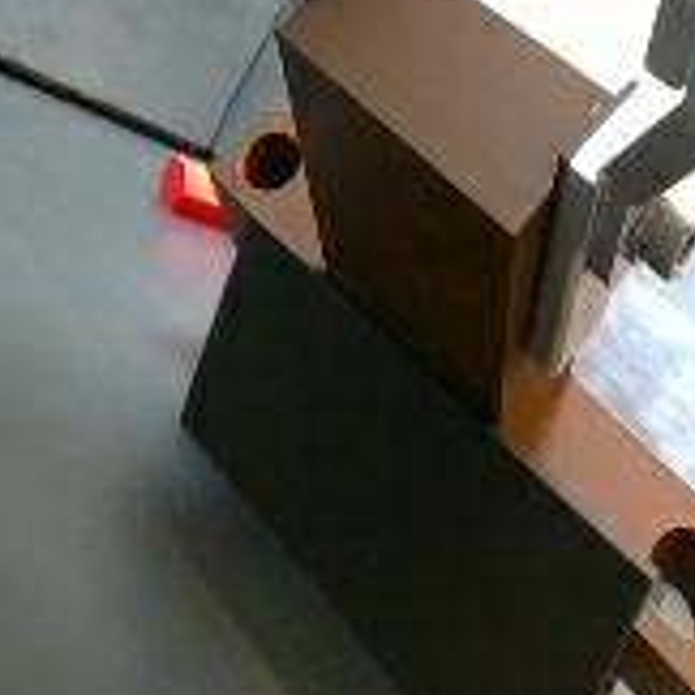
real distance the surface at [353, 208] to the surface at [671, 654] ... 0.10 meters
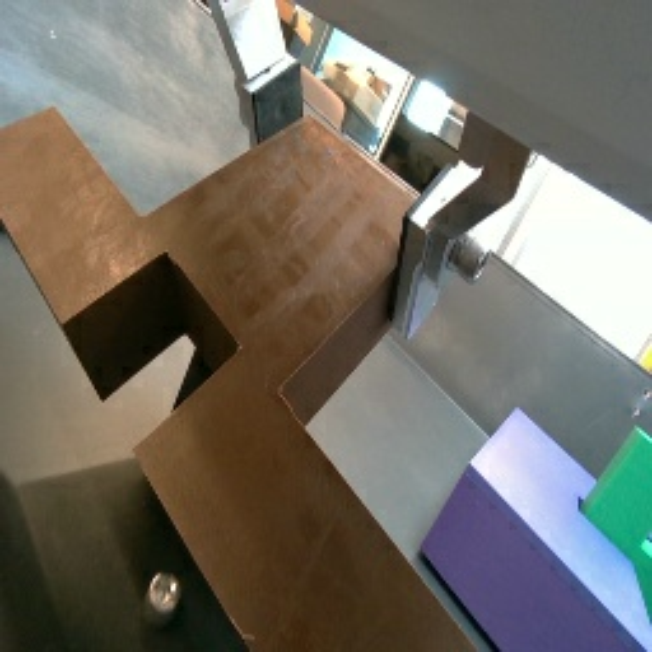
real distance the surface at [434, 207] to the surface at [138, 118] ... 0.28 meters
